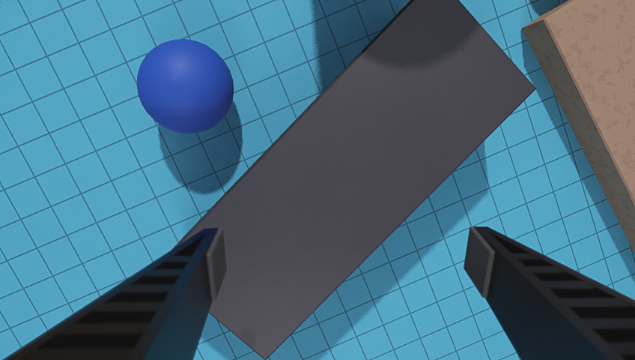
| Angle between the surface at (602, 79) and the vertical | 90 degrees |
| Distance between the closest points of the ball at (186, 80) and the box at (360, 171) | 2.5 cm |
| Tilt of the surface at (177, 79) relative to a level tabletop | 7 degrees |
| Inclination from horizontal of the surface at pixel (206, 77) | 37 degrees |
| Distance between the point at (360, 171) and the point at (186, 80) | 8.2 cm |
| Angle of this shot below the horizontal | 81 degrees |
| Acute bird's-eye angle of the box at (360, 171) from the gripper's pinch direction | 45 degrees |
